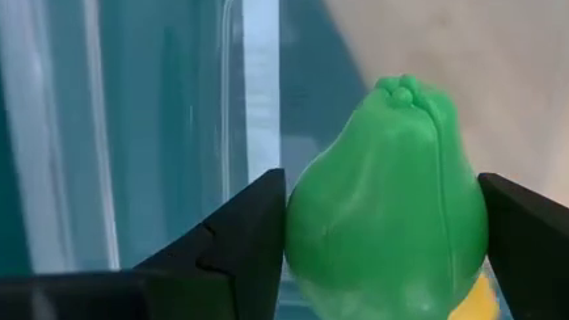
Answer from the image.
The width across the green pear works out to 4.1 cm.
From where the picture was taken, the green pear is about 8.2 cm away.
